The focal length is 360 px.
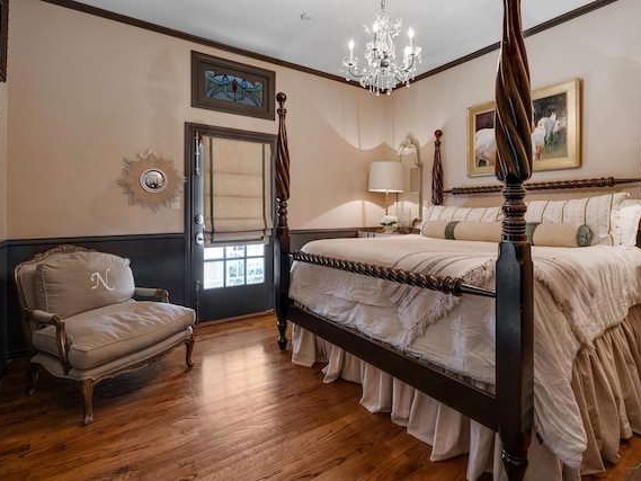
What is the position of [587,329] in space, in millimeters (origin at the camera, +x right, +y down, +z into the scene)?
(1175, 392, 1590)

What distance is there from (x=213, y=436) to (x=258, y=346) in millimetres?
1252

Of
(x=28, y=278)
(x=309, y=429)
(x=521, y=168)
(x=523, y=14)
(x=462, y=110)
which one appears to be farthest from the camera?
(x=462, y=110)

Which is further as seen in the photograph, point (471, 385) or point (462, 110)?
point (462, 110)

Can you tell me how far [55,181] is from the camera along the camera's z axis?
2.89m

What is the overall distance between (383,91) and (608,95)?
2554 mm

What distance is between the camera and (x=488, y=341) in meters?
1.46

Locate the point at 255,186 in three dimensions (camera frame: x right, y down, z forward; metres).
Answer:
(-0.71, -0.58, 3.88)

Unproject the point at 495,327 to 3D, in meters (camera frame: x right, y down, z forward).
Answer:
(0.68, 0.34, 1.40)

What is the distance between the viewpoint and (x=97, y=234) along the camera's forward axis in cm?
307

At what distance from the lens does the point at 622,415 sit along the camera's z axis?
5.70 feet

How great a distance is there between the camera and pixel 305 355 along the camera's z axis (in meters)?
2.70

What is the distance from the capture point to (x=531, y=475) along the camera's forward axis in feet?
4.65

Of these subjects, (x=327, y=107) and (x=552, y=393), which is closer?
(x=552, y=393)

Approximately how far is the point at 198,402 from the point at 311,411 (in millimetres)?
684

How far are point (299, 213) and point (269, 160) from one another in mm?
696

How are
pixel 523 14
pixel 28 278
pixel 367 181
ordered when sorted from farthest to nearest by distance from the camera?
pixel 367 181
pixel 523 14
pixel 28 278

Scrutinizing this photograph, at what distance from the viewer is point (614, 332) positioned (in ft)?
6.28

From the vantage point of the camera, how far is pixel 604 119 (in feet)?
9.61

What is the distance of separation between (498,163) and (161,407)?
2.16 metres

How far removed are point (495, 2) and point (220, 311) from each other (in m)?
3.71

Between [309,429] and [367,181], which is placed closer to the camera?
[309,429]

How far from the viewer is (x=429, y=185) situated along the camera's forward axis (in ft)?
14.3
